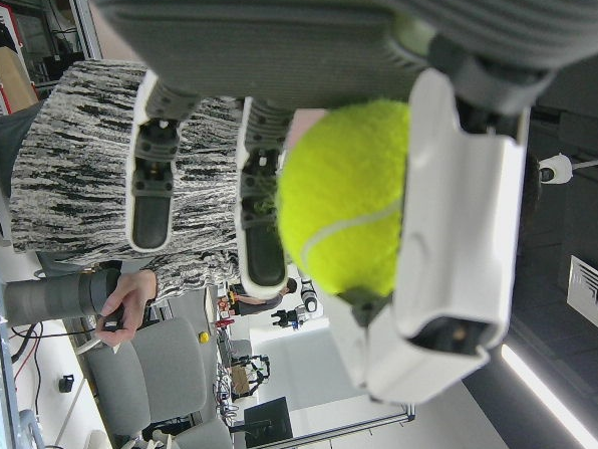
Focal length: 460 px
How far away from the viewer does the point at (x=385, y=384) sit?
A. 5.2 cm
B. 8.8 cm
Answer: B.
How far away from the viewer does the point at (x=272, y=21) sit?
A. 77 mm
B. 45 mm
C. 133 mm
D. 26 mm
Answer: A.
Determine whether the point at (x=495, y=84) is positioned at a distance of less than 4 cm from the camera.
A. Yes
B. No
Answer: B.
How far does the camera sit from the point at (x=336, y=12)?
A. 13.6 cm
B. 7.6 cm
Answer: B.
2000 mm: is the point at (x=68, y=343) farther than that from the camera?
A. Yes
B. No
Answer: B.
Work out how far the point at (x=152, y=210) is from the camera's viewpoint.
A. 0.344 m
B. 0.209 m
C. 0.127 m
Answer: B.
